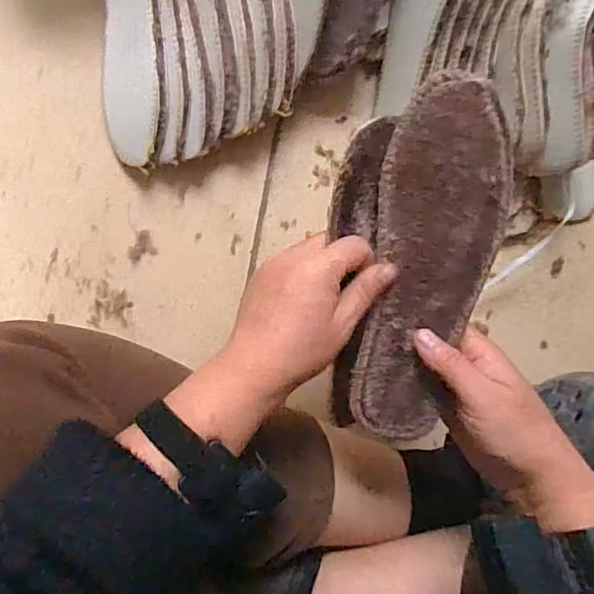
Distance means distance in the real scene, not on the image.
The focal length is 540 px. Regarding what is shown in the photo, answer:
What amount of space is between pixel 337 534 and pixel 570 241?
0.353m

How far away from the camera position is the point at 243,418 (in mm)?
329

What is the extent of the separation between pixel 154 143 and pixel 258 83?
115 mm

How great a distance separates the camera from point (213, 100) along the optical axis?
501mm

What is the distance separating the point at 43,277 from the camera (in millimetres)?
549

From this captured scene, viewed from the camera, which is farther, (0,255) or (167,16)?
(0,255)

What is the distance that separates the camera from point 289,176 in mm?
553

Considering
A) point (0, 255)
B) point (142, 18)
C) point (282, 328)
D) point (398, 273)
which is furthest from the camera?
point (0, 255)

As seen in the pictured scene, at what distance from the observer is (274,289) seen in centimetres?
35.2

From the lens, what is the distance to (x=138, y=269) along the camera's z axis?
0.552 meters

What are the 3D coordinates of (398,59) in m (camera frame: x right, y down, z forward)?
(0.093, -0.222, 0.504)

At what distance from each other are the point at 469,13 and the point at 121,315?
1.393 feet

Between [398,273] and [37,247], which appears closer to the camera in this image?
[398,273]

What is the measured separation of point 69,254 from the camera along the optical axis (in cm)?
55.0

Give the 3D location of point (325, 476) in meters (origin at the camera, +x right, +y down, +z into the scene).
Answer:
(0.020, 0.136, 0.435)

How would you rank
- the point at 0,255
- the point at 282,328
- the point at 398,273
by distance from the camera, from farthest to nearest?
the point at 0,255, the point at 398,273, the point at 282,328

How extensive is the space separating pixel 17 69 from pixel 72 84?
0.224ft

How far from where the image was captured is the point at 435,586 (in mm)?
441

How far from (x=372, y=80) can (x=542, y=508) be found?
15.85 inches

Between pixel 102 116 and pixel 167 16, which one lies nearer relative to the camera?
pixel 167 16

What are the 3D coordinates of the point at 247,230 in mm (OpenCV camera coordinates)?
(-52, -69, 555)

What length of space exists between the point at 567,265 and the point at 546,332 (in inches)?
2.69

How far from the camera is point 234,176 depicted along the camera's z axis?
55.0 centimetres
